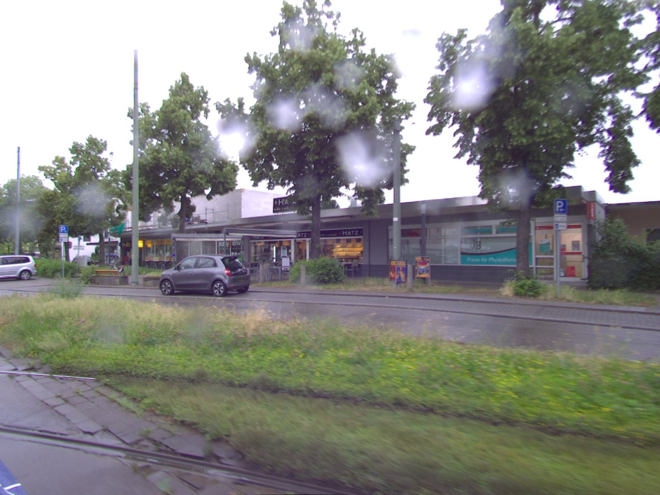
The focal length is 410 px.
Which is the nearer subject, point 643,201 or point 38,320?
point 38,320

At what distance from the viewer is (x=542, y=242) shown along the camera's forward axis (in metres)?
18.4

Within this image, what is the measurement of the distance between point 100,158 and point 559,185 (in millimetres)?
33636

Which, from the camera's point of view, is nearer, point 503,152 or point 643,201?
point 503,152

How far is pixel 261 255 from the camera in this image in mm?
31690

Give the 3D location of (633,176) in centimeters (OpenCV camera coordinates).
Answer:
(975, -222, 1388)

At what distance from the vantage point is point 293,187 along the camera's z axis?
1885 centimetres

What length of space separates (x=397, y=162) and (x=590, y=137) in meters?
6.29

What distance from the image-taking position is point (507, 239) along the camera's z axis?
19624 mm

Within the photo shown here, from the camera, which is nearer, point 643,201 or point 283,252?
point 643,201

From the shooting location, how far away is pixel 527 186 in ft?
43.2

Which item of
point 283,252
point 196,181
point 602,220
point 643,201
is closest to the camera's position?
point 602,220

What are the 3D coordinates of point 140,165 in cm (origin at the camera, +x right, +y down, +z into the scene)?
(-1111, -467, 2344)

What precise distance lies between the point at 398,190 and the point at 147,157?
571 inches

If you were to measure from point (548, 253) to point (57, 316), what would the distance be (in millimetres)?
20293

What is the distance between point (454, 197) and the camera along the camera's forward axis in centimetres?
1931

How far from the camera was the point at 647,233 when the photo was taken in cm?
1824

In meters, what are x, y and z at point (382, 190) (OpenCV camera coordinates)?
(2.26, -2.41, 18.10)

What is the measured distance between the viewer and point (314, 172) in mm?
18010

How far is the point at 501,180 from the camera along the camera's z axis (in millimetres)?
12386

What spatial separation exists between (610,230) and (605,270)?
5.18 feet

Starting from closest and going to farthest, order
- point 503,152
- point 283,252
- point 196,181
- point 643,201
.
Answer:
point 503,152 → point 643,201 → point 196,181 → point 283,252

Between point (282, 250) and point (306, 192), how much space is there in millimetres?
16118
